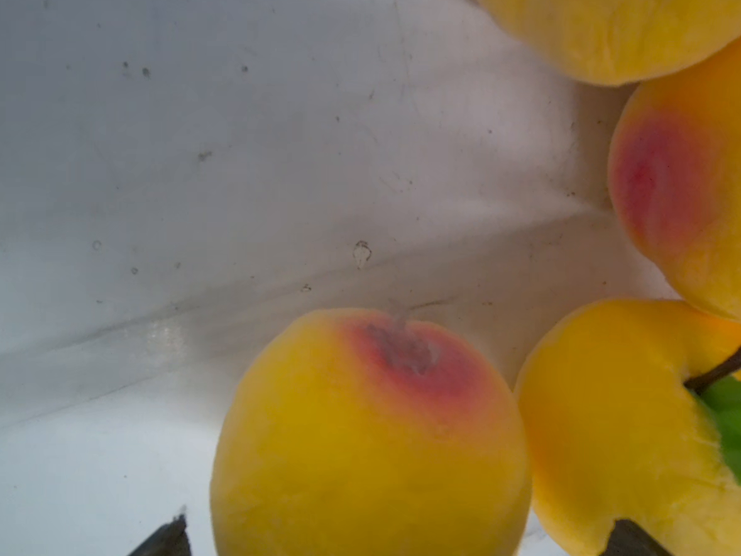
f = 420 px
Reaching the yellow peach at <371, 488> means the fingers travel 2 millimeters left, 25 millimeters up and 8 millimeters back.
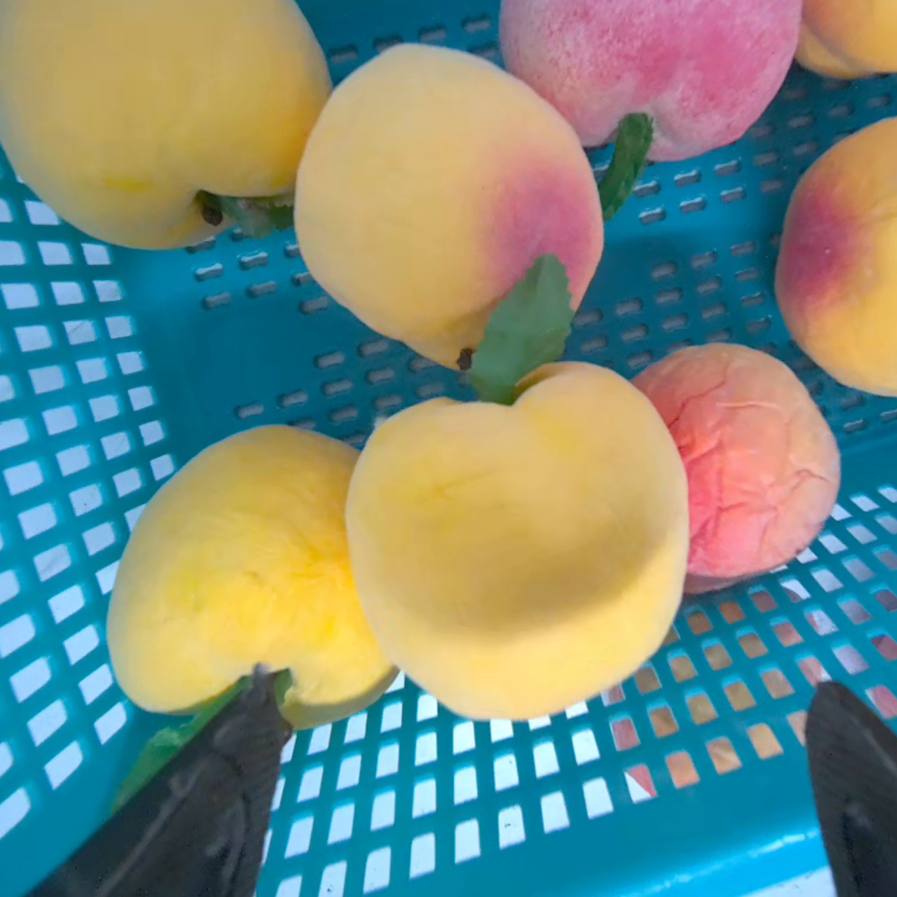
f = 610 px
Reaching the yellow peach at <512, 544> means the fingers travel 2 millimeters left, 10 millimeters up and 23 millimeters forward.
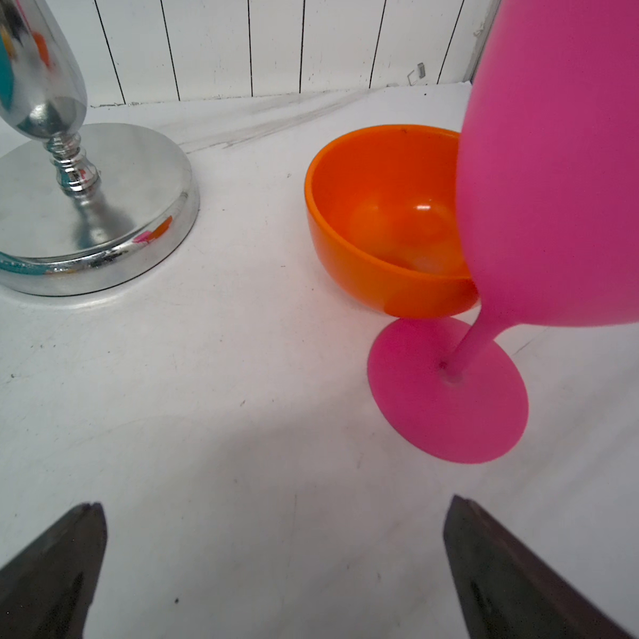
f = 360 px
Reaching the chrome stand at <83, 221> means the fingers travel 115 millimeters left, 41 millimeters up and 152 millimeters forward.
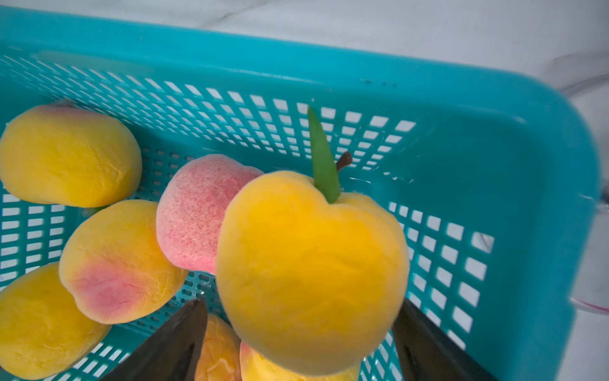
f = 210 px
Reaching the yellow-orange round toy peach at <310, 270> means the fingers travel 4 millimeters right, 35 millimeters up and 12 millimeters back.
